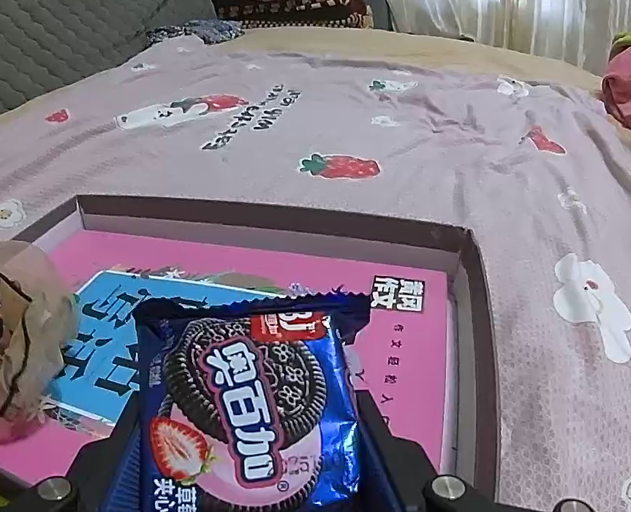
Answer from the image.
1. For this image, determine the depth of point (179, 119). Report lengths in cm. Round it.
54 cm.
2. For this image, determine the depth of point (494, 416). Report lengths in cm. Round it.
15 cm.
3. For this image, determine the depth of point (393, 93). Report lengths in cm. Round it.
63 cm.
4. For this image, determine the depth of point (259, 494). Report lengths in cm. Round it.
9 cm.
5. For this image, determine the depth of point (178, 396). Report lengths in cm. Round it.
10 cm.
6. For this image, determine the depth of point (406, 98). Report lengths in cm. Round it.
61 cm.
